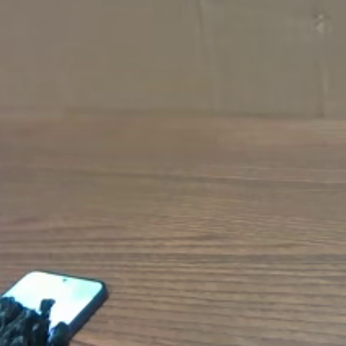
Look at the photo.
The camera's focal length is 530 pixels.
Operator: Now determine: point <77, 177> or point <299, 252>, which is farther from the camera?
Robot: point <77, 177>
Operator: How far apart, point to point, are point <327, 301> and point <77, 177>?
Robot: 33.4 cm
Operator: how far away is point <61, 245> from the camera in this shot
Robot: 49.0 cm
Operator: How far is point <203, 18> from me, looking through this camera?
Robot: 64.3 cm
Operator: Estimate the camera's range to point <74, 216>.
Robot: 53.1 cm
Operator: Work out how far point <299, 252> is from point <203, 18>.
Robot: 34.8 cm
